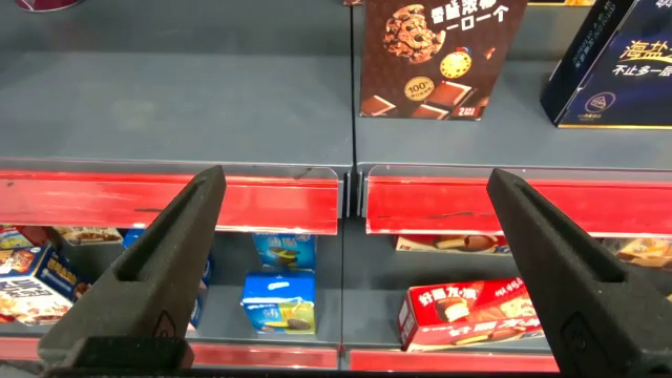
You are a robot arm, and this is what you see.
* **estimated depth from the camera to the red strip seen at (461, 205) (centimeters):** 20.5
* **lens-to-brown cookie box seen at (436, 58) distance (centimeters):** 19.7
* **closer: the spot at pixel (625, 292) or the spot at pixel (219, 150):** spot at pixel (625, 292)
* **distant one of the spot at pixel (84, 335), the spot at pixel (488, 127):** spot at pixel (488, 127)
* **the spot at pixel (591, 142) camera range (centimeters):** 21.2
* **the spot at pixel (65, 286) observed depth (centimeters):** 49.3
